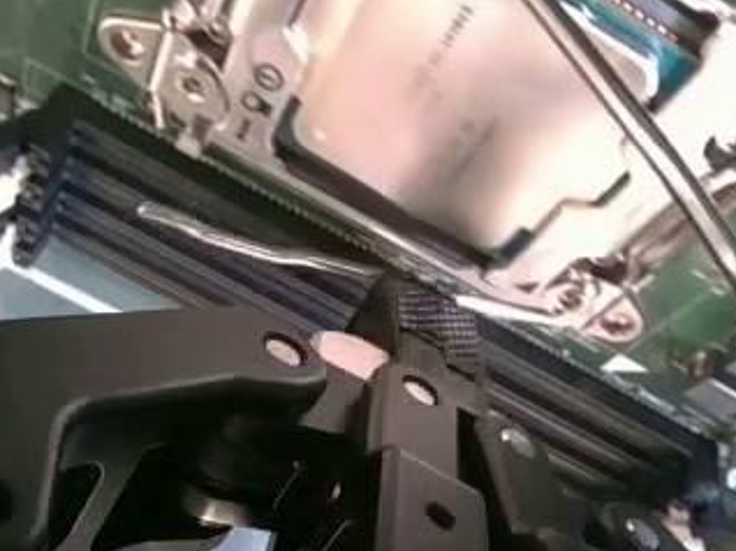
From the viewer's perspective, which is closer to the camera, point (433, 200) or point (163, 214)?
point (433, 200)

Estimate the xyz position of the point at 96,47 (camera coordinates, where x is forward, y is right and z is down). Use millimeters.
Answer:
(151, -43, -36)

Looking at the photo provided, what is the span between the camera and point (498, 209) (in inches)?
5.56

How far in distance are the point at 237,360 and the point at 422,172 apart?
0.159 feet

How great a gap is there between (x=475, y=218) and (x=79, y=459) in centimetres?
7.6

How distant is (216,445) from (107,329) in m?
0.018

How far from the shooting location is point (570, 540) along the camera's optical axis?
98mm

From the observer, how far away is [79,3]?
5.70 inches

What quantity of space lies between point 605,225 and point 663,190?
0.44 inches

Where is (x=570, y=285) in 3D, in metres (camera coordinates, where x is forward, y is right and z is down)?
(0.150, 0.033, 0.002)

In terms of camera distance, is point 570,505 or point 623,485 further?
point 623,485

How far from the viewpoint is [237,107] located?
14.1 centimetres

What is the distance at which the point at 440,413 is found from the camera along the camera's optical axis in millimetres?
117

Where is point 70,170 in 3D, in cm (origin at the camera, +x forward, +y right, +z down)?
(16.5, -5.3, -1.8)

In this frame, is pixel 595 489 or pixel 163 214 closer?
pixel 163 214

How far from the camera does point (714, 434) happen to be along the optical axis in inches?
7.00

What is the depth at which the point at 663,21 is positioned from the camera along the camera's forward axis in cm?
11.4

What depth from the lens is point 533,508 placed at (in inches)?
4.25

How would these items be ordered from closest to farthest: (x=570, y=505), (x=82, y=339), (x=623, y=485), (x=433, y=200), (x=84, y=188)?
(x=82, y=339)
(x=570, y=505)
(x=433, y=200)
(x=84, y=188)
(x=623, y=485)

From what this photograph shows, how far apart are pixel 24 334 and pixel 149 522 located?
0.088 feet

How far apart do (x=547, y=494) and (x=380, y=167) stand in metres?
0.056

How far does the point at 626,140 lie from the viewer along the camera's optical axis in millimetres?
125

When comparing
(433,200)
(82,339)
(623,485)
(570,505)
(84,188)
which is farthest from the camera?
(623,485)
